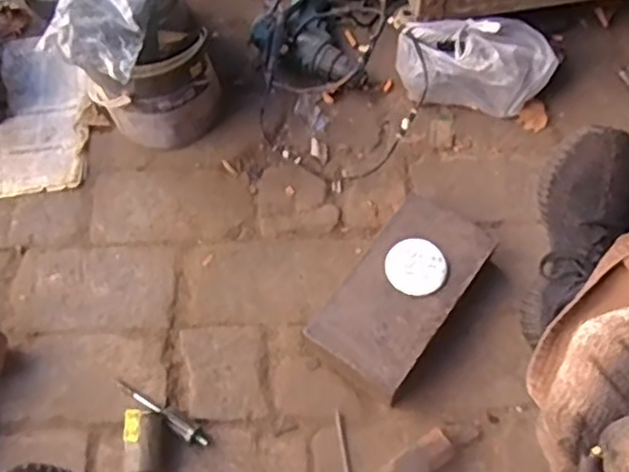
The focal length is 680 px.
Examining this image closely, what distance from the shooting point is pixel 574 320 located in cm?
62.3

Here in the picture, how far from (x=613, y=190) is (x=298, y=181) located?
0.383 metres

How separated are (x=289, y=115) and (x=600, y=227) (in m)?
0.443

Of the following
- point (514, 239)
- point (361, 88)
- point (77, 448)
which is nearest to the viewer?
point (77, 448)

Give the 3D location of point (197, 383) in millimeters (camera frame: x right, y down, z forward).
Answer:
(-134, 169, 773)

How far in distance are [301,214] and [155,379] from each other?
269 millimetres

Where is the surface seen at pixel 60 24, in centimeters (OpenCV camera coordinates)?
(-27.1, -22.6, 71.9)

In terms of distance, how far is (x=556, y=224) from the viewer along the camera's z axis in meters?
0.713

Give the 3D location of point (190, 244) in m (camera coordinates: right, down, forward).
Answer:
(-0.156, 0.010, 0.853)

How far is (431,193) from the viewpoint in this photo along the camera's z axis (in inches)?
34.58

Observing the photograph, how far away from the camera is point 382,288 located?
29.71 inches

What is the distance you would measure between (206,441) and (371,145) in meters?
0.435

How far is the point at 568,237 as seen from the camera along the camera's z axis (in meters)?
0.689

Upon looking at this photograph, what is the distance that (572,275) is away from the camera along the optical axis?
0.667 metres

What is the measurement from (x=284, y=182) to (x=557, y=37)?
443 mm

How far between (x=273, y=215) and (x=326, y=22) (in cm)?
30.9

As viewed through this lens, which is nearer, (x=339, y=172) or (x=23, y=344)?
(x=23, y=344)

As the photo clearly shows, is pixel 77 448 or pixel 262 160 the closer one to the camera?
pixel 77 448

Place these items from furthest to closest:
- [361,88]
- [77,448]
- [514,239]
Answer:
1. [361,88]
2. [514,239]
3. [77,448]

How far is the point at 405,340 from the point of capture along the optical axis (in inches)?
28.69

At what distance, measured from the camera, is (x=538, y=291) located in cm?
74.7

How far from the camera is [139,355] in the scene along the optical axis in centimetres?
78.9

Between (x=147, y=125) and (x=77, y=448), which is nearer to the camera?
(x=77, y=448)
